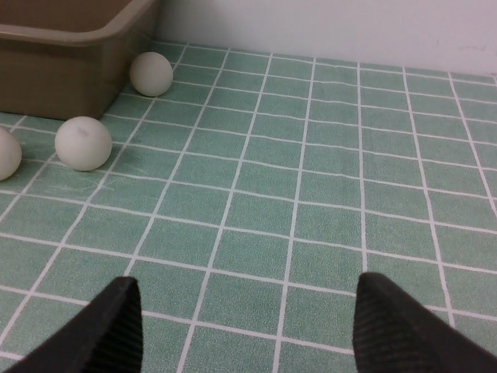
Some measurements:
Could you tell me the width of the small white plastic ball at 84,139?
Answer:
approx. 3.9 cm
